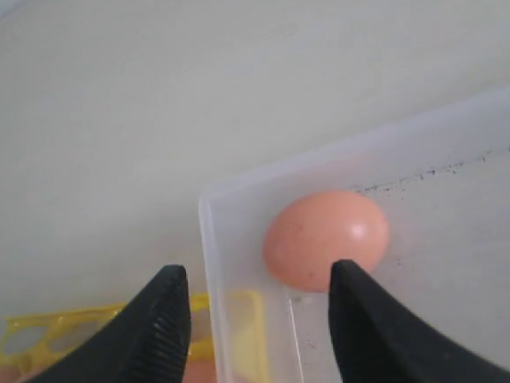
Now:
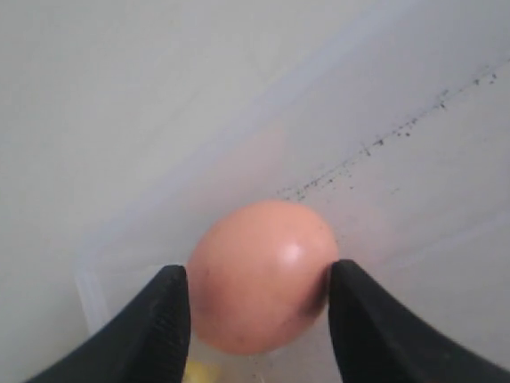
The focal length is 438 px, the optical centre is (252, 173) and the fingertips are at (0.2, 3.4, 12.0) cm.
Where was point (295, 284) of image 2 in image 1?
[356, 252]
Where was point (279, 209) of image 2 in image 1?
[348, 200]
